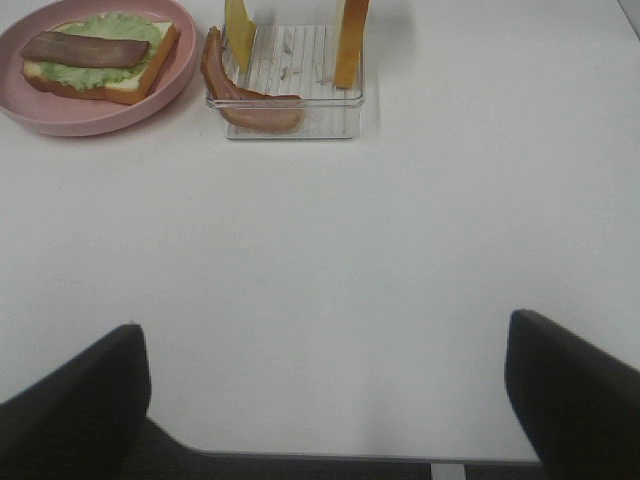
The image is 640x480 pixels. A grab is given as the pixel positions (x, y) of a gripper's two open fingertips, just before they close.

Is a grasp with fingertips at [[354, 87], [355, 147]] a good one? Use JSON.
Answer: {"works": false, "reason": "off_balance"}

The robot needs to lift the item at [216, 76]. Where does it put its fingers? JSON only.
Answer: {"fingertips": [[242, 144], [255, 86]]}

